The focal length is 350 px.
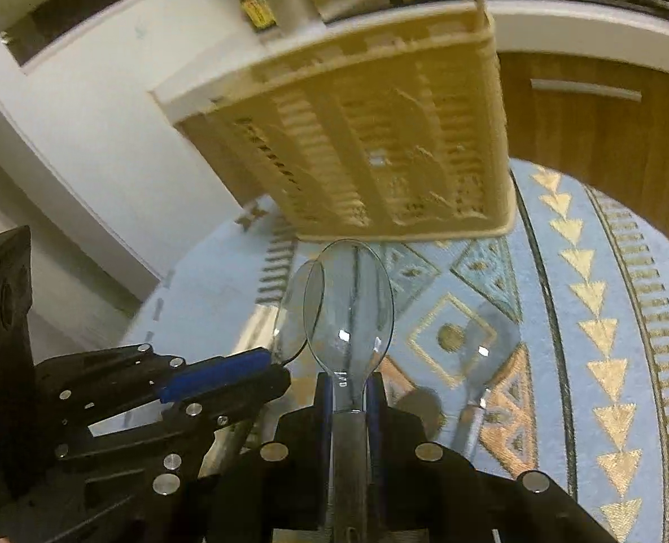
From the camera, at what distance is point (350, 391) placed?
0.12 meters

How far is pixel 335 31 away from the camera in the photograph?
0.38m

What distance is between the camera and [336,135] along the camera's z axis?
19.6cm

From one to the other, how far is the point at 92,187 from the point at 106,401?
51.2cm

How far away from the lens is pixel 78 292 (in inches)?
29.06

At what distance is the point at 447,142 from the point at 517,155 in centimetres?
31.0

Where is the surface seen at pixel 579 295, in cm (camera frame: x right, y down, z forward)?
(15.2, 1.2, 17.8)

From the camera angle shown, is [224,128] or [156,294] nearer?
[224,128]

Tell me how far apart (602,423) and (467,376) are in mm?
87

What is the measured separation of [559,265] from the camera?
195 mm

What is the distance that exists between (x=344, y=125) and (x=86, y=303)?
35.32 inches

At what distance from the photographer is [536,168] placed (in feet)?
0.81

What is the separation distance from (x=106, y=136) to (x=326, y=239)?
1.636ft

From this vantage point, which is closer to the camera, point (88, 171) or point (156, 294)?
point (156, 294)

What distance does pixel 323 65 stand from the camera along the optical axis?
0.16 meters

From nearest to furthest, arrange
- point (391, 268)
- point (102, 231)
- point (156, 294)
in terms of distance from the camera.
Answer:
point (391, 268) → point (156, 294) → point (102, 231)

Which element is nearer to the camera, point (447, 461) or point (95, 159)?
point (447, 461)

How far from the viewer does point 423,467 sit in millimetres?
71

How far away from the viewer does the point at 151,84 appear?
546mm

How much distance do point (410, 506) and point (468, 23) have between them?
0.24 metres

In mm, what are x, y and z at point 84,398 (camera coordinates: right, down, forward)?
(-120, 57, 126)

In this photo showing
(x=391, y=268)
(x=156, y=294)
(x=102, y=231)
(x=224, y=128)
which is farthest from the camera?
(x=102, y=231)

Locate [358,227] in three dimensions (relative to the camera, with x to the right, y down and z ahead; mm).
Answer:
(18, -34, 267)
